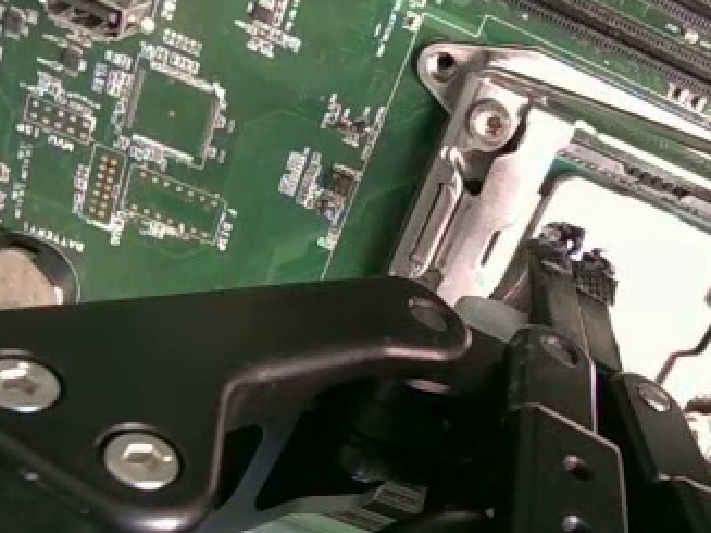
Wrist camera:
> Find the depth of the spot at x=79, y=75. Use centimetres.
17.9 centimetres
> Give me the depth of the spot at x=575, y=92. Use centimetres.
15.3 centimetres
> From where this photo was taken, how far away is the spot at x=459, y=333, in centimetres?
11.5 centimetres
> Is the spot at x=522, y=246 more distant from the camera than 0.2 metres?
No
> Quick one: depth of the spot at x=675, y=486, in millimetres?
97 millimetres
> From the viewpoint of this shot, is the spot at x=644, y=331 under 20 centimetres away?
Yes
